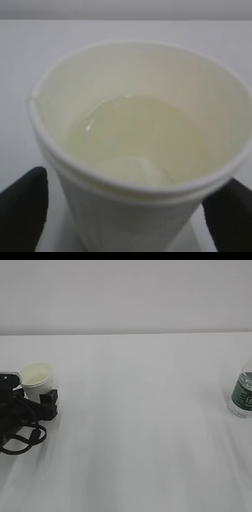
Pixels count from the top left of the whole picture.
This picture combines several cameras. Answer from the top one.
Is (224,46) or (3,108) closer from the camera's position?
(3,108)

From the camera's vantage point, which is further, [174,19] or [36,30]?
[174,19]

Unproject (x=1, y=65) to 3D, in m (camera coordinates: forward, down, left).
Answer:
(0.251, -0.059, 0.122)

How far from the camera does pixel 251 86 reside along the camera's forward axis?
25.3 centimetres

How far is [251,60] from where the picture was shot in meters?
0.29

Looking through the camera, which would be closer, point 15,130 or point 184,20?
point 15,130

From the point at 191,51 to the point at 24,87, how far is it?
177 millimetres

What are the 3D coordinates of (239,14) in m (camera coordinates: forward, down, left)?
(0.392, -0.169, -0.171)

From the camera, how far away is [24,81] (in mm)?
234

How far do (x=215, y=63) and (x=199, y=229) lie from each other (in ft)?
0.59

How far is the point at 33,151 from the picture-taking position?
0.18 meters

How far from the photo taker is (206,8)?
0.38m

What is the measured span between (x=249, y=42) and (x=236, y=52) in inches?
1.49

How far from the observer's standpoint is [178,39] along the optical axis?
1.051 ft

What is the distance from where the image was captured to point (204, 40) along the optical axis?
322 mm

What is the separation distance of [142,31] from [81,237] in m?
0.27

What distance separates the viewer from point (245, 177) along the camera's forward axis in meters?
0.17
